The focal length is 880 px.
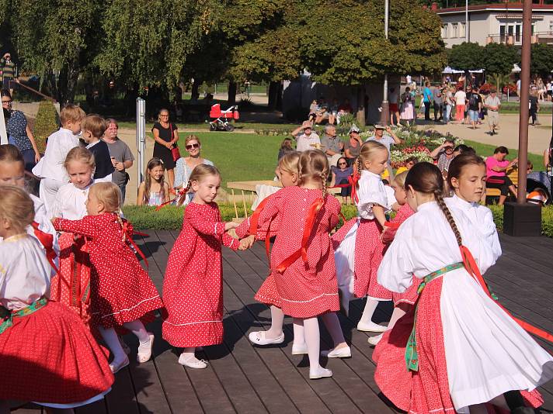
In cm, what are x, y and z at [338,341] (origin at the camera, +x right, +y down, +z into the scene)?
(46, 100, 651)

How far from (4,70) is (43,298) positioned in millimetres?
45435

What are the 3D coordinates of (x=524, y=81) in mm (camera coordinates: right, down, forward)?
(3358, -1698, 11882)

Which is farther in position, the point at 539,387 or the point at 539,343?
the point at 539,343

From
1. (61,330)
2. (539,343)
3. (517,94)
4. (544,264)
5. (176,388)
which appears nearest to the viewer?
(61,330)

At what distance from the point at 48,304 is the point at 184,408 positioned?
1.30 metres

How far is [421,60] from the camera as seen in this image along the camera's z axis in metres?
34.8

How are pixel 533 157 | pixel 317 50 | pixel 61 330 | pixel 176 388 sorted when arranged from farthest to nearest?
pixel 317 50, pixel 533 157, pixel 176 388, pixel 61 330

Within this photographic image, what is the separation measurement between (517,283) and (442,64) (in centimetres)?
2719

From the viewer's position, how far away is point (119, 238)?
6.13 metres

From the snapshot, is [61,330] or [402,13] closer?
[61,330]

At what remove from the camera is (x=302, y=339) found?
6571 mm

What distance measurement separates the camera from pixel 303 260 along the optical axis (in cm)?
612

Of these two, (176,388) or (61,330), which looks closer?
(61,330)

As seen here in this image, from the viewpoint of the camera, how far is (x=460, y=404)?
4794 mm

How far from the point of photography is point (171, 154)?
14711mm

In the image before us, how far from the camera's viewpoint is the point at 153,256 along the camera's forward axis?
10.3 metres

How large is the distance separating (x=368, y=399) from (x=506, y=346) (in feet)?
4.19

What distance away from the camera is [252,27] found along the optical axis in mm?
35621

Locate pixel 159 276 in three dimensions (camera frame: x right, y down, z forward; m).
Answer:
(-1.24, 0.74, 9.27)

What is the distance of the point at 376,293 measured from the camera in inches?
285

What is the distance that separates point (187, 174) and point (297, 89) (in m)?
30.3

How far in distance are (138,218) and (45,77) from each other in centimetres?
2412
